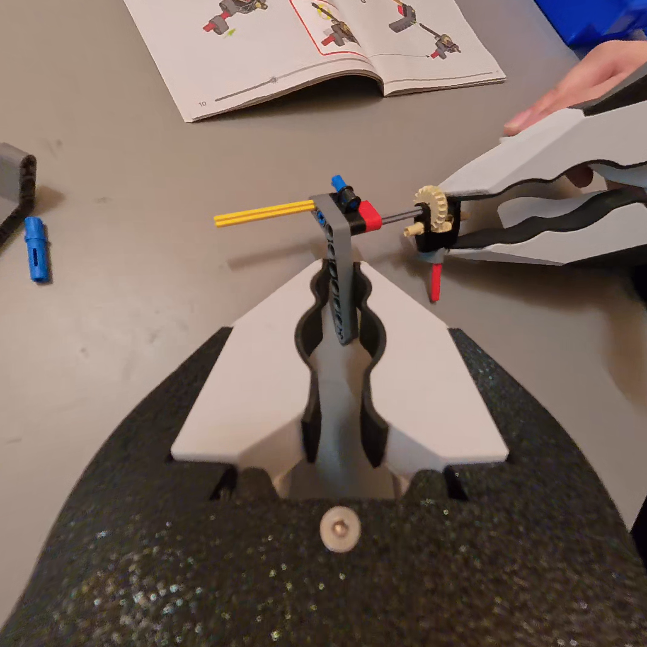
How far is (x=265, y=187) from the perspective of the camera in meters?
0.17

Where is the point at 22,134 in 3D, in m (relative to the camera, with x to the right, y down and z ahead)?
(-0.119, -0.076, 0.135)

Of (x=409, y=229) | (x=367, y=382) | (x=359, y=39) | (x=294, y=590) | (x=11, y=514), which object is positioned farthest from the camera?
(x=359, y=39)

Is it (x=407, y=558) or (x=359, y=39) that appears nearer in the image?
(x=407, y=558)

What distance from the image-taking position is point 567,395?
0.20 m

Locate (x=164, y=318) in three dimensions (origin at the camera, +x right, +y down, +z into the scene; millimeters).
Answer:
(-63, -3, 137)

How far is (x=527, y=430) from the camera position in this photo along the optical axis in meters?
0.07

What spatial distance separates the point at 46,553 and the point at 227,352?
4.7 centimetres

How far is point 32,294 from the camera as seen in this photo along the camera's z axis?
12.5 centimetres

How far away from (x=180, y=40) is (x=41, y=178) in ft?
0.32

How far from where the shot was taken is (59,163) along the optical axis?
0.449ft

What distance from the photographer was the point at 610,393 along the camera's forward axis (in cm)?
20.9

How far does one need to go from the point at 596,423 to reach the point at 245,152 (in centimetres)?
25.5

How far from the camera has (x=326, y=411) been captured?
0.15m

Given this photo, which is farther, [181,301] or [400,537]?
[181,301]

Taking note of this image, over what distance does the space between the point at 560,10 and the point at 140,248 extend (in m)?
0.46

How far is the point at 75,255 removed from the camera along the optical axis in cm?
13.2

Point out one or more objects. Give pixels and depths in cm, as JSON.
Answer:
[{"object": "red connector", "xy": [369, 214], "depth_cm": 13.6}, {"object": "grey angled beam", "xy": [339, 268], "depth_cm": 13.5}, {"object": "loose blue pin", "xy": [36, 248], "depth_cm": 12.3}, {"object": "dark axle", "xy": [398, 215], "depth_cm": 14.5}, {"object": "yellow axle", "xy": [264, 213], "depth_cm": 13.0}, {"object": "open instruction booklet", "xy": [289, 22], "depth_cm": 16.9}]
